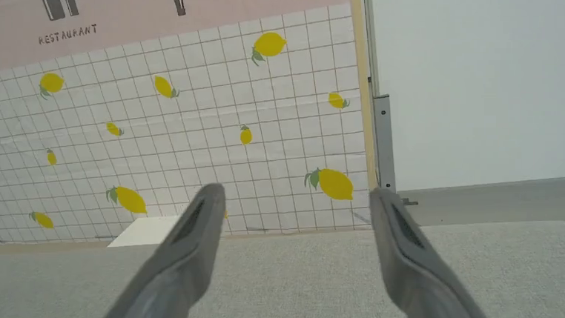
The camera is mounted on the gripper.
How much further from the camera does the spot at pixel x=29, y=178 appear to be than the spot at pixel x=358, y=179? (Unit: mm) Roughly is fine. Write numbers in words.
one hundred ninety-five millimetres
Can you tell if the spot at pixel x=178, y=247 is more than 40 millimetres away from the camera?
yes
distance from camera to the spot at pixel x=96, y=149? (Unit: mm) Roughly is fine. Write numbers in words.
nine hundred thirty-one millimetres
So how far away from us is the spot at pixel x=219, y=12 in this picture? (Unit: mm) Roughly is fine. Write numbers in words.
seven hundred forty-six millimetres
